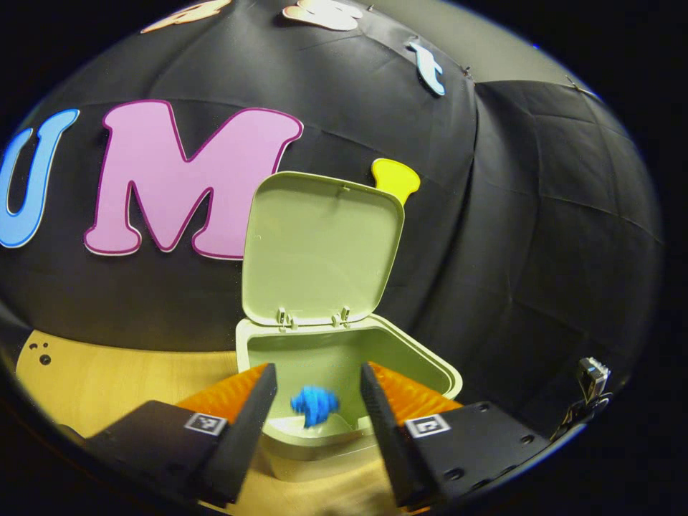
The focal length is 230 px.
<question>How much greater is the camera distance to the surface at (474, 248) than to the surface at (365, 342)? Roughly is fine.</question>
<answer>That's about 12 inches.</answer>
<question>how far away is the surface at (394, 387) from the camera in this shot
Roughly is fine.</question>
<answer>I'd estimate 4 inches.</answer>
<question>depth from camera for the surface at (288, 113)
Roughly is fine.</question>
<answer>The camera is 12 inches from the surface at (288, 113).</answer>
